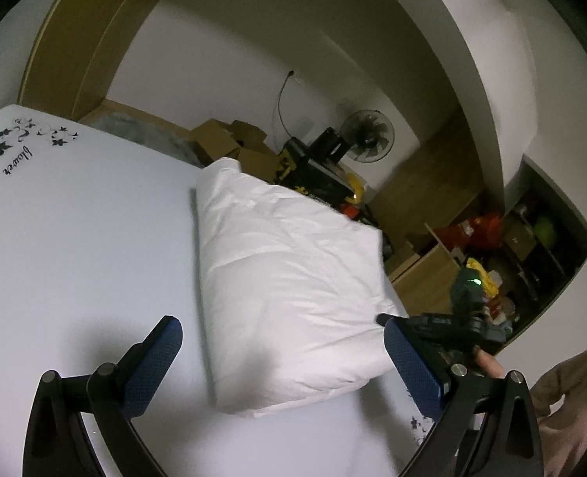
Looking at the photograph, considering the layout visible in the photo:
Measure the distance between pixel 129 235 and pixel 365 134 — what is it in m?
1.716

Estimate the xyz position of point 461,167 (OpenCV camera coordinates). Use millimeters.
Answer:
(1548, -669, 1757)

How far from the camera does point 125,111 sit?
1.134 metres

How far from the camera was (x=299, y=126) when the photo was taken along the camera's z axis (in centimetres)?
173.5

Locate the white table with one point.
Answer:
(73, 239)

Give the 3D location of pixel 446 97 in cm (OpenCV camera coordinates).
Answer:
(156.1, -143.6, 176.3)

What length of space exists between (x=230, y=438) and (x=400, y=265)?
1.757 m

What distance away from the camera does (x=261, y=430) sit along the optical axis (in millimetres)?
198

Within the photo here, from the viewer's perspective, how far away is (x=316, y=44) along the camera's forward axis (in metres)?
1.271

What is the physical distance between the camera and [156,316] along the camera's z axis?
22.7 centimetres

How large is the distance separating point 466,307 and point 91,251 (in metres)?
0.473

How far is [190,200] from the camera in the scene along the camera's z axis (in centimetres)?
43.2

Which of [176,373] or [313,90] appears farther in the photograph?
[313,90]

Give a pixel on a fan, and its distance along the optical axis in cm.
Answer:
(366,135), 161.3 cm

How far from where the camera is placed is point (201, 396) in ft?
0.639

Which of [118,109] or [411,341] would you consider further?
[118,109]

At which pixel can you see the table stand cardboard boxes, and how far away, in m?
(229,141), 1.165 m

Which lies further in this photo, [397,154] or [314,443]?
[397,154]

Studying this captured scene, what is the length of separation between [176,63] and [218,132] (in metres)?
0.639

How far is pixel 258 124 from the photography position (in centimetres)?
162.2
